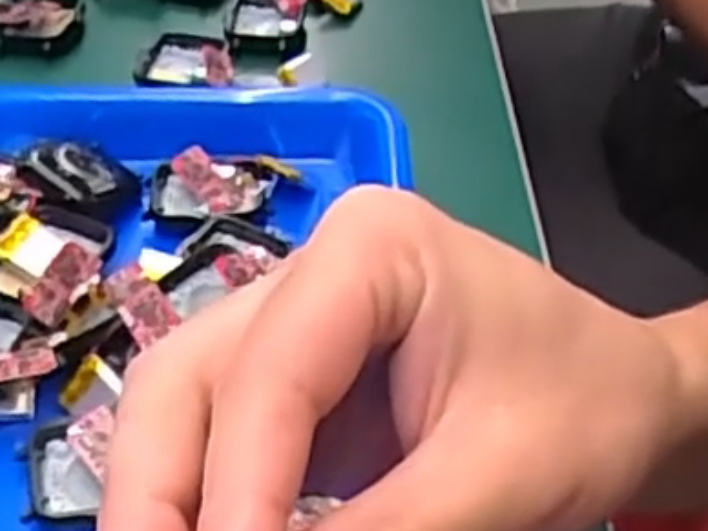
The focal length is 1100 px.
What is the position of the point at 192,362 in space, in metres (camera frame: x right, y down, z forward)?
(-0.029, 0.018, 0.203)

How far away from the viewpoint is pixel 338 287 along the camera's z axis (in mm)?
197

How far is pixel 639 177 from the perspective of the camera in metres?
0.71

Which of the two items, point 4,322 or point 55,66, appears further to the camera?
point 55,66

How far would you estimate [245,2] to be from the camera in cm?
54.7

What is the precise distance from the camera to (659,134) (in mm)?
694

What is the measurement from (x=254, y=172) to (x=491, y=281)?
0.24 meters

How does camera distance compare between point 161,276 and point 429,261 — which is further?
point 161,276

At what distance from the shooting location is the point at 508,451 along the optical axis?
199 mm

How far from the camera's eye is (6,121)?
1.485ft

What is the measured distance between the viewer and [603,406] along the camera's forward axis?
0.21 metres

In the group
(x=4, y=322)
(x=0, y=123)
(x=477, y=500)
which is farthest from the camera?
(x=0, y=123)

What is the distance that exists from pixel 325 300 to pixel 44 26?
402mm

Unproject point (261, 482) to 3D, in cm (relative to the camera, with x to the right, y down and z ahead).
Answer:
(-1.5, 3.5, 17.9)

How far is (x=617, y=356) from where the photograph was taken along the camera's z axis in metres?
0.22

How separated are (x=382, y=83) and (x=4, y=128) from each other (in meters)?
0.20

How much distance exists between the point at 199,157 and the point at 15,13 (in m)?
0.17

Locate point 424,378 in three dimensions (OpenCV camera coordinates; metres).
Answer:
(0.013, 0.021, 0.205)

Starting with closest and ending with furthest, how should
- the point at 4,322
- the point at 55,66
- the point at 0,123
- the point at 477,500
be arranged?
the point at 477,500 → the point at 4,322 → the point at 0,123 → the point at 55,66

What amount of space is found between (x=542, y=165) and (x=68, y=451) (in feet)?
1.61

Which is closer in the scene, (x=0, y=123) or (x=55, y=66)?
(x=0, y=123)

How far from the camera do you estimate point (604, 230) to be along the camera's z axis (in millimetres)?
750

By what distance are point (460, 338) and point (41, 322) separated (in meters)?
0.20
